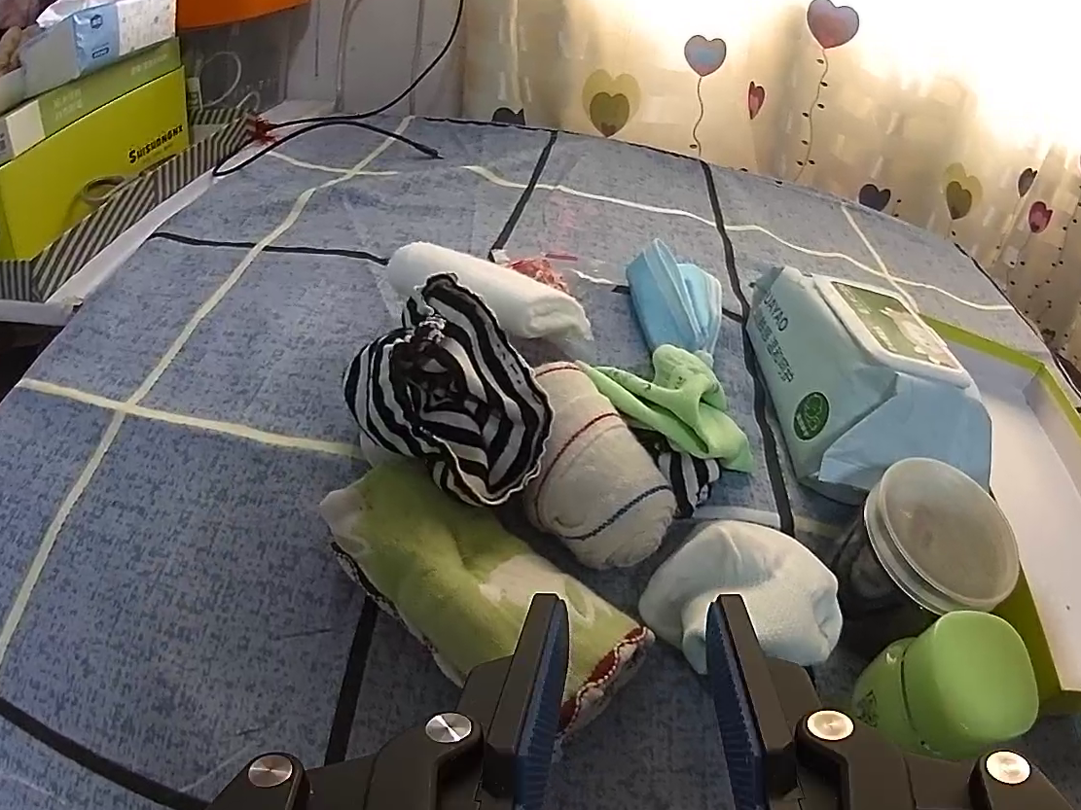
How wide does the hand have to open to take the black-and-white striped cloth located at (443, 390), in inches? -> Probably around 2.8 in.
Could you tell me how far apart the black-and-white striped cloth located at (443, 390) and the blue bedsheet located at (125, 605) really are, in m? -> 0.154 m or so.
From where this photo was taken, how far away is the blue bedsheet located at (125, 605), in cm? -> Close to 16.2 cm.
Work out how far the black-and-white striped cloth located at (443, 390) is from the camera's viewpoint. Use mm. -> It's about 197 mm away.
